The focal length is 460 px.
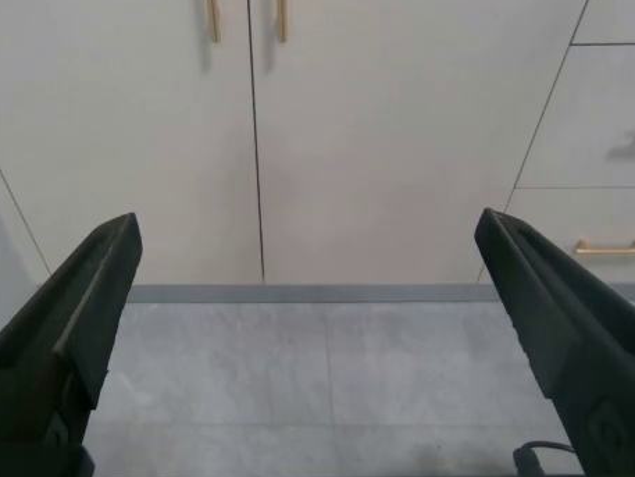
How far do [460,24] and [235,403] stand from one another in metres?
0.712

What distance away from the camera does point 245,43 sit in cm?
57.9

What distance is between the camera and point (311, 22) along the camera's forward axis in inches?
22.48

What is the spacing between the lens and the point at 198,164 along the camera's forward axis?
692 millimetres

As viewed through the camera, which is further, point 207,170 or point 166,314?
point 166,314

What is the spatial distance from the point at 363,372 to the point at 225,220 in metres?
0.404

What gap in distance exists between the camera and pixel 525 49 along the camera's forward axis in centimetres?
62.2

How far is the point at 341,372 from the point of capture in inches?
34.99

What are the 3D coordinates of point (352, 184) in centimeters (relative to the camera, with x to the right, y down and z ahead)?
(5.5, -9.0, 74.6)

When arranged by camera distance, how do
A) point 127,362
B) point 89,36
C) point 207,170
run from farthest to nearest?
1. point 127,362
2. point 207,170
3. point 89,36

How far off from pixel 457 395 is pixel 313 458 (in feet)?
0.993

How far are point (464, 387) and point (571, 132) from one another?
1.600 ft

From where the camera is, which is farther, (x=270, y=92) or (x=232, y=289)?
(x=232, y=289)

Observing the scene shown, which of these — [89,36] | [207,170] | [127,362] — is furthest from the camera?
[127,362]

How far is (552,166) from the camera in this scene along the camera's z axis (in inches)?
29.68

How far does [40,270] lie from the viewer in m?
0.810

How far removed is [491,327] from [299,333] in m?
0.411

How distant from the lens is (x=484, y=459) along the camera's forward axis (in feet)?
2.568

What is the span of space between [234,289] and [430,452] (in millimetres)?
488

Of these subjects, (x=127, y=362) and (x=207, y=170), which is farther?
(x=127, y=362)

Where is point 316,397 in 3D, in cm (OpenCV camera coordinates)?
(-0.4, 29.9, 84.7)

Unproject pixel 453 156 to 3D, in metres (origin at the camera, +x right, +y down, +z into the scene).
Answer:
(0.212, -0.129, 0.725)

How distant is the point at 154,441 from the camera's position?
0.762m
